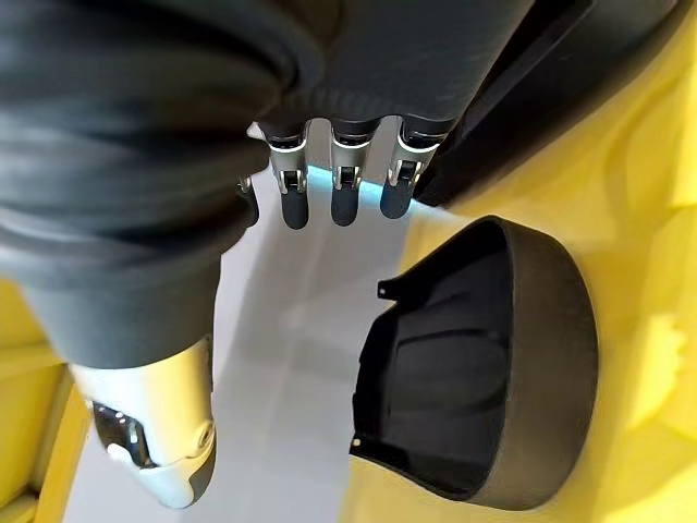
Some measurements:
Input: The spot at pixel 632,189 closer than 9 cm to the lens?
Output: No.
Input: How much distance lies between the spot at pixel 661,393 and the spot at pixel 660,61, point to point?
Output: A string stretched from the spot at pixel 661,393 to the spot at pixel 660,61 would measure 146 mm.
